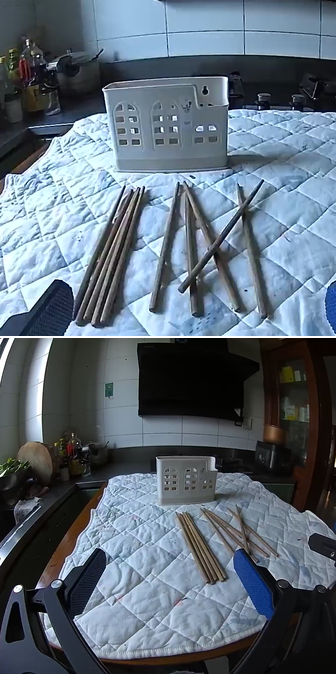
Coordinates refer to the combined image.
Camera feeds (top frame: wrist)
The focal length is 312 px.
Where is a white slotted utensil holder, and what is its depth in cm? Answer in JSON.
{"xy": [166, 124], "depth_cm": 46.9}
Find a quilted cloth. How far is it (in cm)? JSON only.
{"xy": [324, 256], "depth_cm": 31.9}
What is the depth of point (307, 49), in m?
1.165
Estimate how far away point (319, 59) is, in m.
1.160
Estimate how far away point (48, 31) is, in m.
1.227
